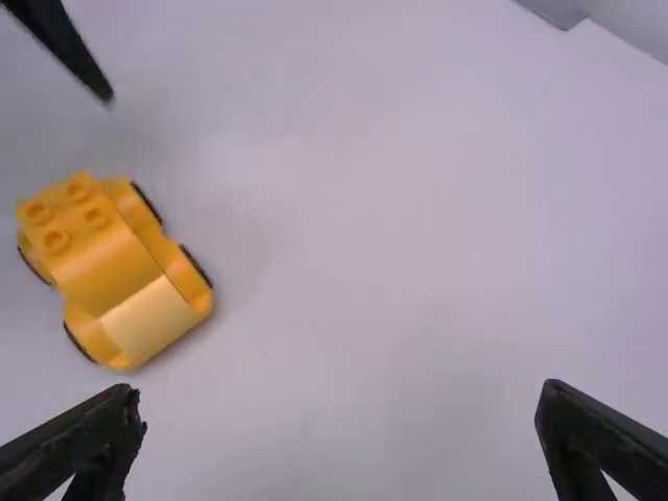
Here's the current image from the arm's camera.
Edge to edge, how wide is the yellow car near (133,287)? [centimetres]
Approximately 5.0 cm.
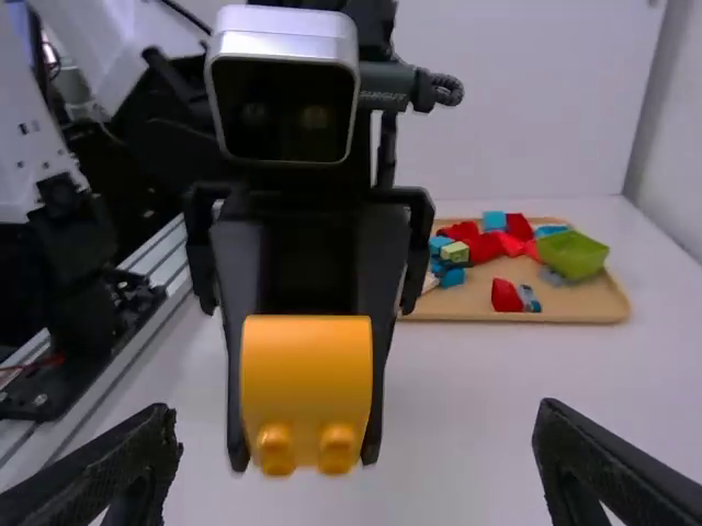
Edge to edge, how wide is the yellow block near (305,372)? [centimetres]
Approximately 3.2 cm.
